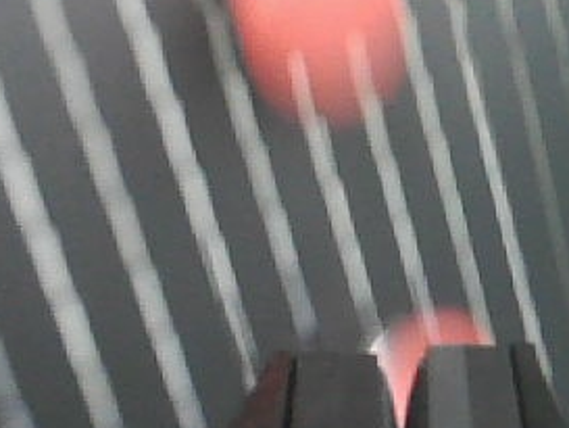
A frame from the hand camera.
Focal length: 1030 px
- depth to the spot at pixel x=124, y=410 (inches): 8.7
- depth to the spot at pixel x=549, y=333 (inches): 11.0
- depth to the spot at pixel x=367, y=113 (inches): 9.5
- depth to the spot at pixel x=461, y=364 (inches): 4.1
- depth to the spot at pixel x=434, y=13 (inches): 9.7
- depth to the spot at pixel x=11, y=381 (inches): 8.2
